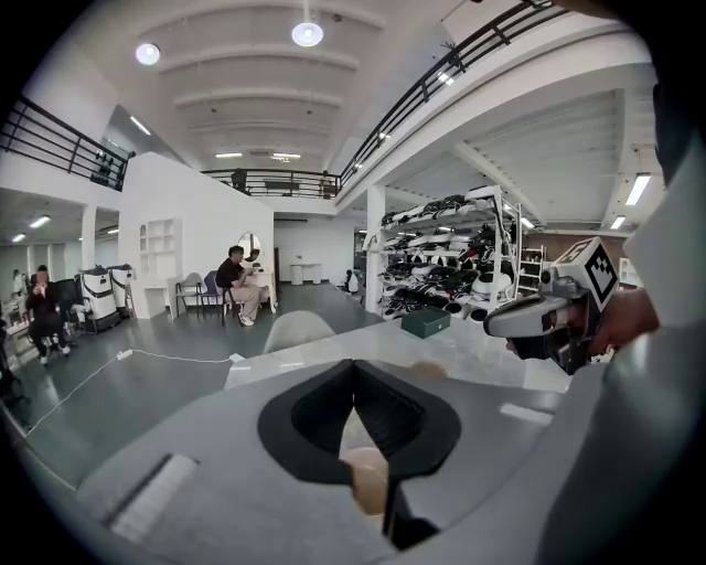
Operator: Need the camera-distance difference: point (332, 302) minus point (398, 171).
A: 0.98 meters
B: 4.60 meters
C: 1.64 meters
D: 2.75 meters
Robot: C
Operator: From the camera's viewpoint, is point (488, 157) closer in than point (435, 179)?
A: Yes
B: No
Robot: A
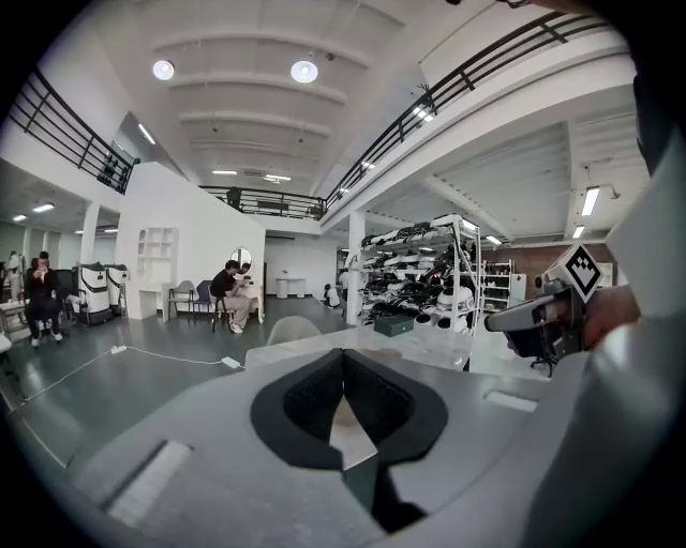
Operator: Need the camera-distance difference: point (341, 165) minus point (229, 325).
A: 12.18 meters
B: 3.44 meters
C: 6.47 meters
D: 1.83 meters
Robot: B
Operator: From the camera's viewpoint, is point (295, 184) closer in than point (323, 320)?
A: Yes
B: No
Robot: B
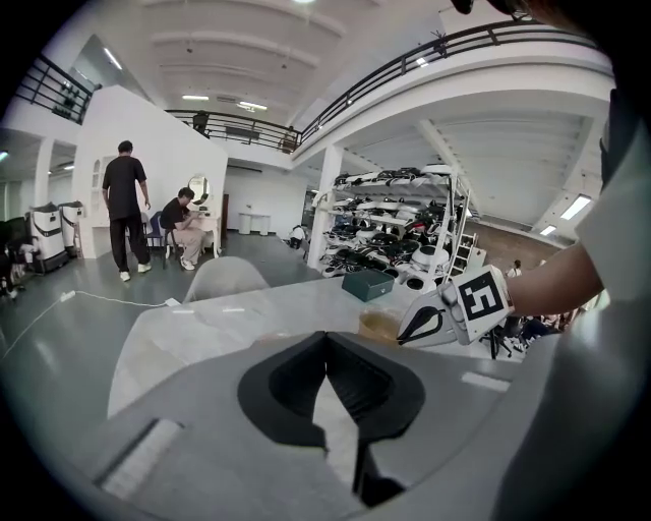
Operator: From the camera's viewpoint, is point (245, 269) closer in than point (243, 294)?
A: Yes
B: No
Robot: B
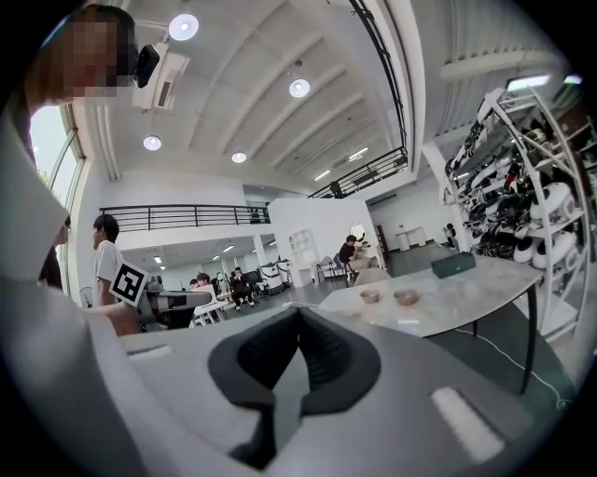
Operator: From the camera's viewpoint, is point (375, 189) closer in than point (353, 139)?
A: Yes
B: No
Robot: A
